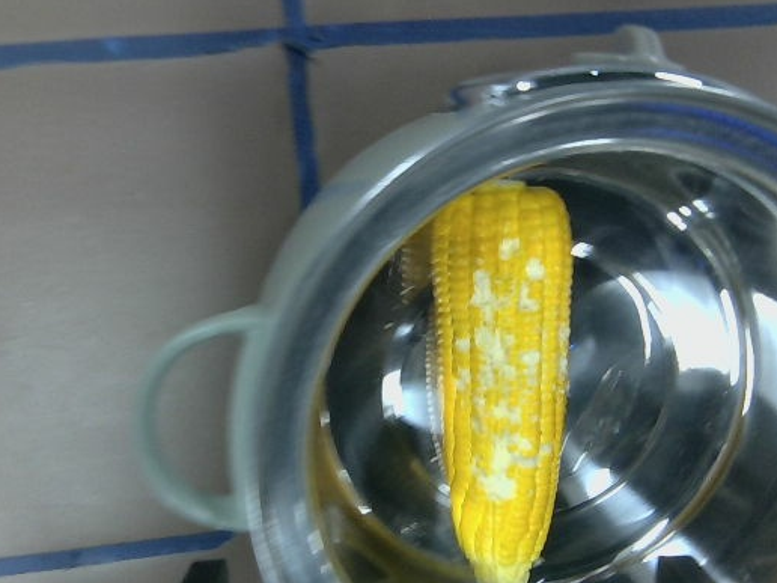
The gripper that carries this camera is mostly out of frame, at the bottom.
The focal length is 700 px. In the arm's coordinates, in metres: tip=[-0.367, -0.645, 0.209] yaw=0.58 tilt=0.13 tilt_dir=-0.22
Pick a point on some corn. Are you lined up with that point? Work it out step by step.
Corn: at (503, 237)
Where the gripper would land: (377, 382)
Error right in the picture: about 0.045 m
Error up in the picture: about 0.067 m
Picture right, in the arm's axes = (cos(yaw), sin(yaw)) = (cos(0.58), sin(0.58)) = (0.836, 0.548)
Picture up, in the arm's axes = (-sin(yaw), cos(yaw)) = (-0.548, 0.836)
Move = error right * picture right + error up * picture up = 0.045 * (0.836, 0.548) + 0.067 * (-0.548, 0.836) = (0.001, 0.081) m
New position = tip + move = (-0.367, -0.645) + (0.001, 0.081) = (-0.366, -0.564) m
Length of the move = sqrt(0.001^2 + 0.081^2) = 0.081 m
Lined up (within 0.02 m)? 0.081 >= 0.02, so no
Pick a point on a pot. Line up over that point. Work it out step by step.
Pot: at (711, 452)
Where the gripper would land: (377, 382)
Error right in the picture: about 0.165 m
Error up in the picture: about -0.044 m
Picture right, in the arm's axes = (cos(yaw), sin(yaw)) = (cos(0.58), sin(0.58)) = (0.836, 0.548)
Picture up, in the arm's axes = (-sin(yaw), cos(yaw)) = (-0.548, 0.836)
Move = error right * picture right + error up * picture up = 0.165 * (0.836, 0.548) + (-0.044) * (-0.548, 0.836) = (0.162, 0.054) m
New position = tip + move = (-0.367, -0.645) + (0.162, 0.054) = (-0.205, -0.591) m
Length of the move = sqrt(0.162^2 + 0.054^2) = 0.171 m
Lined up to begin with (within 0.02 m)? 0.171 >= 0.02, so no
